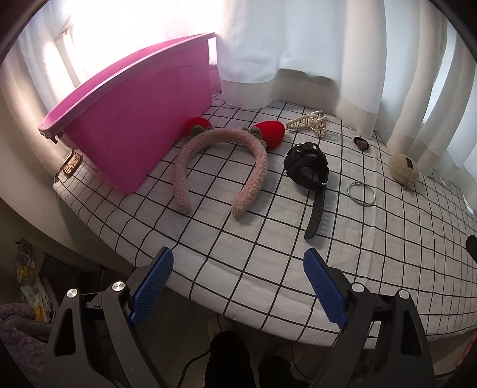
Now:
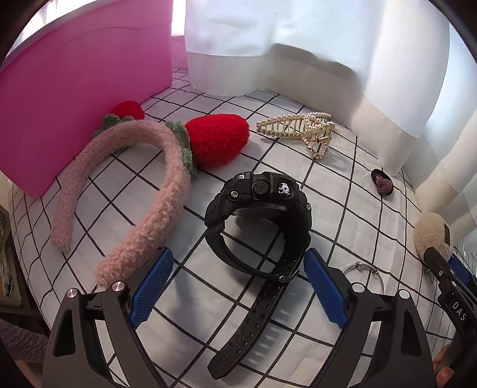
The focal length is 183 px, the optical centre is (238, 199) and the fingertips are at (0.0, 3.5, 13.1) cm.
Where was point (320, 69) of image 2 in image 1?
[311, 82]
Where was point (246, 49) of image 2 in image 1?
[266, 77]
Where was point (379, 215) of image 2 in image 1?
[362, 160]
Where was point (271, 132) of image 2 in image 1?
[293, 127]
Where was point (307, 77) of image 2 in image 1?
[303, 88]
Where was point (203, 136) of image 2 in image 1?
[266, 133]
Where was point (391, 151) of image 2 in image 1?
[363, 125]
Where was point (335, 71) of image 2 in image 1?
[320, 82]
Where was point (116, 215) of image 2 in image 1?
[225, 181]
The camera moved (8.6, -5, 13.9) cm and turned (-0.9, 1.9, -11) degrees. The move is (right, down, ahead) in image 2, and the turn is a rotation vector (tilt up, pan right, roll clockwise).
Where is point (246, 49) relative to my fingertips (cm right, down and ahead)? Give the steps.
In image 1: (266, 77)
Lens distortion: too large to triangulate
Depth by eye ~ 18.4 cm
Right of the camera ~ 1.0 cm
Down from the camera ~ -20.0 cm
Offset = (right, down, depth) - fingertips = (1.0, -20.0, 18.4) - (0.0, 3.5, 13.1) = (1.0, -23.5, 5.3) cm
Would the fingertips close on that exact spot? no
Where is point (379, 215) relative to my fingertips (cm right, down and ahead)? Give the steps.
In image 1: (362, 160)
Lens distortion: too large to triangulate
Depth by eye ~ 15.1 cm
Right of the camera ~ 14.8 cm
Down from the camera ~ 1.7 cm
Offset = (right, down, depth) - fingertips = (14.8, 1.7, 15.1) - (0.0, 3.5, 13.1) = (14.8, -1.8, 2.0) cm
Would the fingertips close on that exact spot? no
